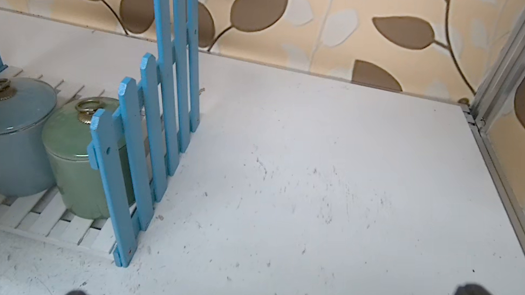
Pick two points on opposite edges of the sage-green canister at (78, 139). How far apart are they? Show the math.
Physical size ≈ 10.4 cm
Opposite edges: (72, 211), (82, 99)
Apparent size = sqrt((82 - 72)^2 + (211 - 99)^2) = 112 px
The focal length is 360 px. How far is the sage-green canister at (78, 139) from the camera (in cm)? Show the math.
Depth = focal length * physical size / apparent size = 360 * 10.4 / 112 = 33.4 cm
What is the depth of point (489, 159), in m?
0.554
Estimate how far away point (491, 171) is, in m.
0.537
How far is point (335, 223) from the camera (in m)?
0.419
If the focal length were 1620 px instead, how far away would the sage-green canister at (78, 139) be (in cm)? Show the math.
Depth = focal length * physical size / apparent size = 1620 * 10.4 / 112 = 150.4 cm
